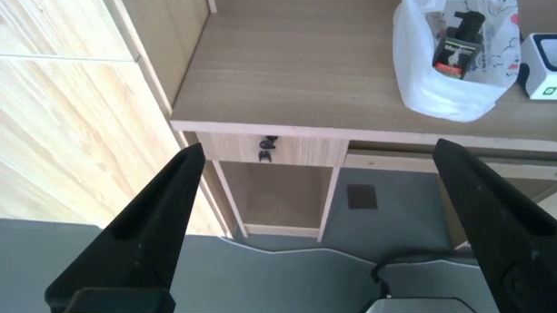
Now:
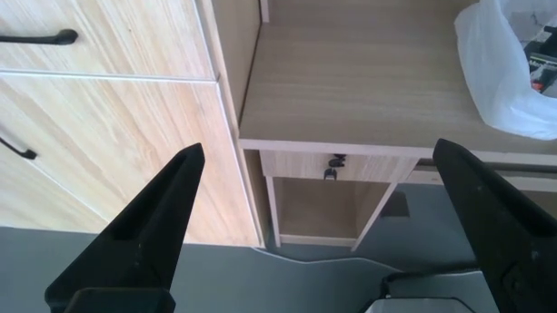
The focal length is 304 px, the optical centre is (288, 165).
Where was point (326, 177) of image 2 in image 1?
[261, 160]
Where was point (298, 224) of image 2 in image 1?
[262, 214]
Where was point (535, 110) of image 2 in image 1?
[442, 90]
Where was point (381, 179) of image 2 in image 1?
[319, 162]
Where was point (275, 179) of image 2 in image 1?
[222, 163]
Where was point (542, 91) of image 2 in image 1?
[462, 75]
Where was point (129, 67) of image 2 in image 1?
[50, 48]
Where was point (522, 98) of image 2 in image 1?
[429, 81]
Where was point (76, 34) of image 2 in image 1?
out of view
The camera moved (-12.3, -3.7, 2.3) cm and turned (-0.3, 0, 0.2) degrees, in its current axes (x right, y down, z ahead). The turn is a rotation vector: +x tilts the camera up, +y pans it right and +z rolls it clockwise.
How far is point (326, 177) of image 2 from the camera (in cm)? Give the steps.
In image 1: (261, 160)
Lens distortion: small
Corrected for the turn = (261, 160) rotated by (0.3, 0, -0.2) degrees = (261, 159)
Shift in x = 261 - 326 = -65 px
Pixels from centre = 261 - 288 = -27 px
Depth = (focal length · move right - pixels from centre · move ahead) / shift = (304 · (-12.3) - (-27) · 2.3) / (-65) = (-3739.2 - (-62.1)) / (-65) = -3677.1 / (-65) = 56.6 cm
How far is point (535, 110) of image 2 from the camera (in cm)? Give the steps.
In image 1: (442, 90)
Lens distortion: small
Corrected for the turn = (442, 90) rotated by (0.3, 0, -0.2) degrees = (442, 88)
Shift in x = 442 - 535 = -93 px
Pixels from centre = 442 - 288 = 154 px
Depth = (focal length · move right - pixels from centre · move ahead) / shift = (304 · (-12.3) - 154 · 2.3) / (-93) = (-3739.2 - 354.2) / (-93) = -4093.4 / (-93) = 44.0 cm
